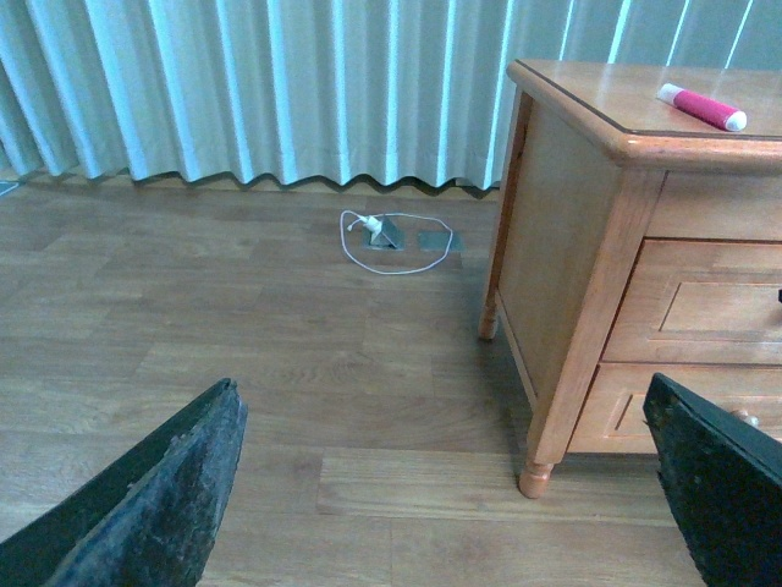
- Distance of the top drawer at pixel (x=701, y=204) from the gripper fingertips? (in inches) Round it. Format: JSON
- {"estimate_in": 17}
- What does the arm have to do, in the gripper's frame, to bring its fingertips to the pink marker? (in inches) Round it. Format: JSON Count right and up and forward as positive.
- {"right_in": 10, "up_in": 0, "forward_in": 14}
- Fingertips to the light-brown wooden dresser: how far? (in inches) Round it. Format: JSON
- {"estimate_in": 17}
